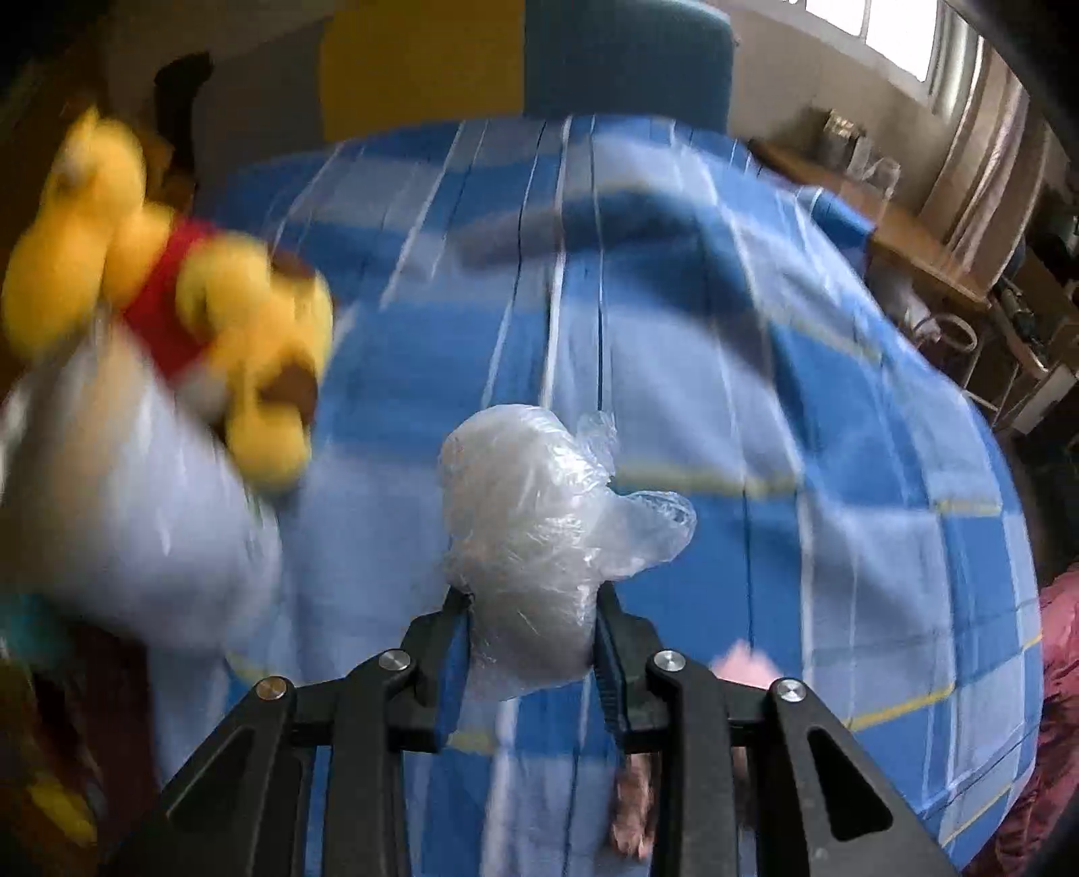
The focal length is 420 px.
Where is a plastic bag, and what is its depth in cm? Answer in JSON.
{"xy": [537, 525], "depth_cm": 8.7}
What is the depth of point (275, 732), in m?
0.050
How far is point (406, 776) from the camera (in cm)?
15.8
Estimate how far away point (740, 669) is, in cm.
16.1
